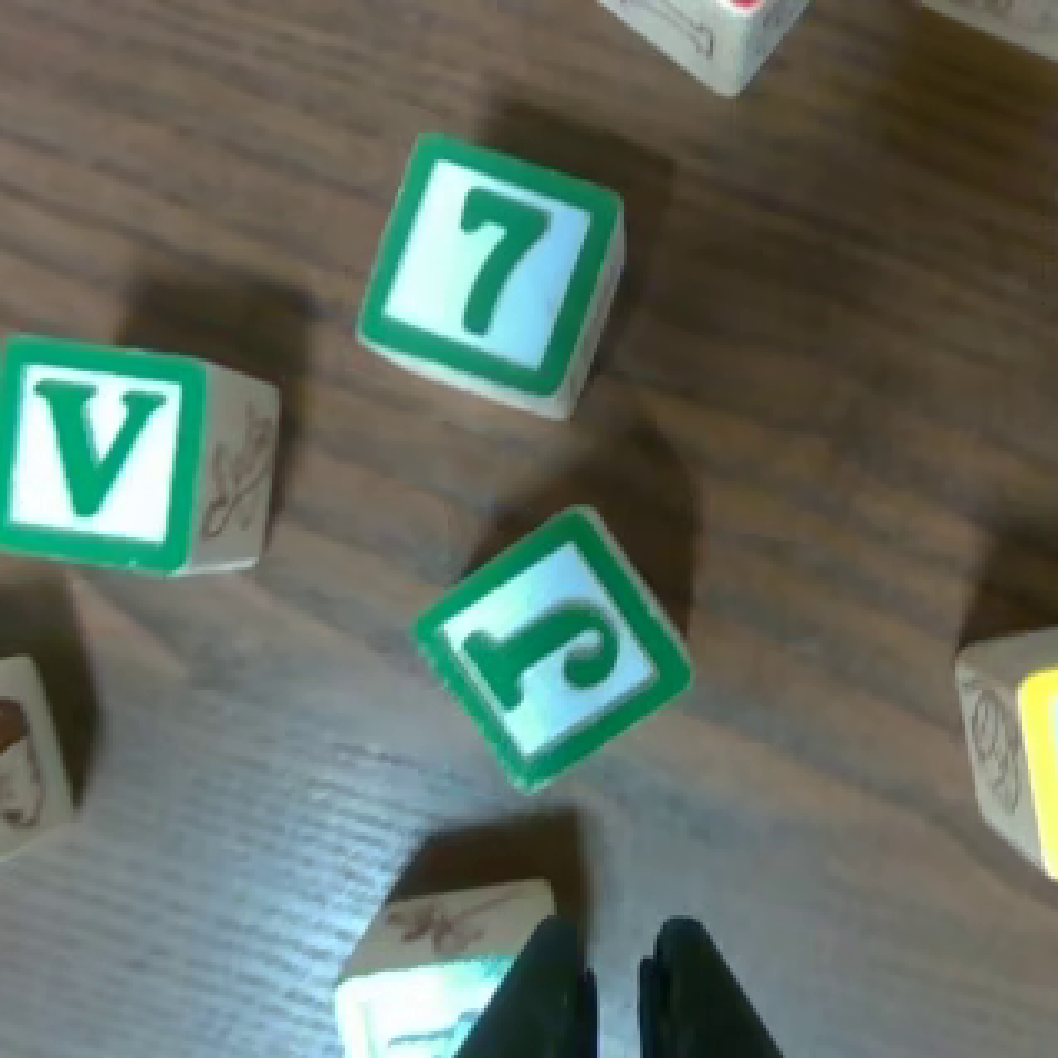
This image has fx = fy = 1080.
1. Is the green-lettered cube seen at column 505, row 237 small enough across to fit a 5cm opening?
yes
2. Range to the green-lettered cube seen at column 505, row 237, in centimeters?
15
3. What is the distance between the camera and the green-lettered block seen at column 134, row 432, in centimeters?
15
